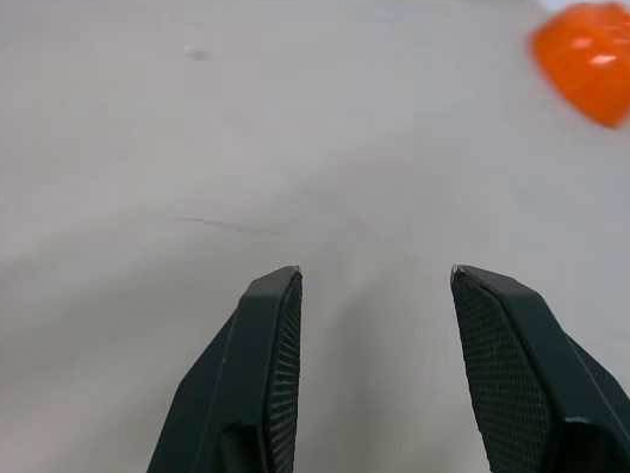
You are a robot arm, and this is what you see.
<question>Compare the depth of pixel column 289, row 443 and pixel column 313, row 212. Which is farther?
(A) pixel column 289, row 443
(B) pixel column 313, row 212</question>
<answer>(B)</answer>
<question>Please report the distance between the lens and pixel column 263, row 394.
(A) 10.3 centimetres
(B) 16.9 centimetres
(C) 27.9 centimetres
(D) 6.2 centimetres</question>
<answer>(D)</answer>
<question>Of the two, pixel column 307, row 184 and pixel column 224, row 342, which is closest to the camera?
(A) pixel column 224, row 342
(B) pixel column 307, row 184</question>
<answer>(A)</answer>
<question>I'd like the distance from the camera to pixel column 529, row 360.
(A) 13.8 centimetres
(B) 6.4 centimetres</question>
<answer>(B)</answer>
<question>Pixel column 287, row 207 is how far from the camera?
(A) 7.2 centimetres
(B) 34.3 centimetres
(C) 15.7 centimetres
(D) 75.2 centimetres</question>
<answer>(C)</answer>
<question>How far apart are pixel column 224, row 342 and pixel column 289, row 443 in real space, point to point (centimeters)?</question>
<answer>2.0 centimetres.</answer>
